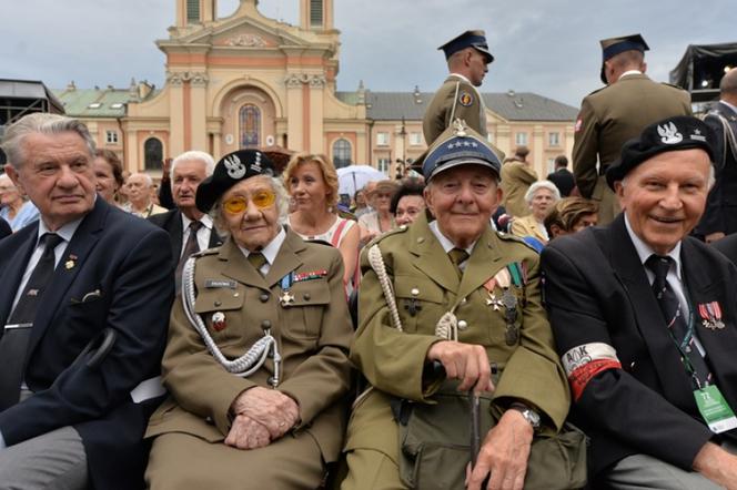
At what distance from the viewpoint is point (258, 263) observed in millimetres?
3195

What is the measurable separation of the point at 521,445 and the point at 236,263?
1.67 metres

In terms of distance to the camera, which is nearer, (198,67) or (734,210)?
(734,210)

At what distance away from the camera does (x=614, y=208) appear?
4.41 m

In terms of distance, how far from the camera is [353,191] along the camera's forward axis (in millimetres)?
9445

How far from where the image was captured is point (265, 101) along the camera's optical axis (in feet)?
181

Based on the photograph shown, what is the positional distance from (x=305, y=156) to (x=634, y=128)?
2.57 m

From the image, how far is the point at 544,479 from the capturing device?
2297mm

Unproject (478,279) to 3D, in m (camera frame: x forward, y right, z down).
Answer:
(2.75, 0.51, 0.16)

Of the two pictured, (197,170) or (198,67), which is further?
(198,67)

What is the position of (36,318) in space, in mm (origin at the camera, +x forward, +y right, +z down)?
(2787, -1555, 345)

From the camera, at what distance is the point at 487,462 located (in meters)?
2.27

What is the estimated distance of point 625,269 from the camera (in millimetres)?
2605

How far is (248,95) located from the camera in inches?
2157

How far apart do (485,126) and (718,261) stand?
2.41 metres

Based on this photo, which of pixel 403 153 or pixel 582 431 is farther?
pixel 403 153

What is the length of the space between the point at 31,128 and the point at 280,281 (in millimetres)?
1429

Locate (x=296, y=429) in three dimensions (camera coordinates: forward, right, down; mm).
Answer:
(2732, -328, 848)

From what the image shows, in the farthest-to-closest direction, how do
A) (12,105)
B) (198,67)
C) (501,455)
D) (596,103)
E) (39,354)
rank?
(198,67), (12,105), (596,103), (39,354), (501,455)

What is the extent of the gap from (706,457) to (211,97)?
55.6 meters

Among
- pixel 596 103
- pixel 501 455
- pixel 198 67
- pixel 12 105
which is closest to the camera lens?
pixel 501 455

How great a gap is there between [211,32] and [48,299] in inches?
2203

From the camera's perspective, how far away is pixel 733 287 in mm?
2668
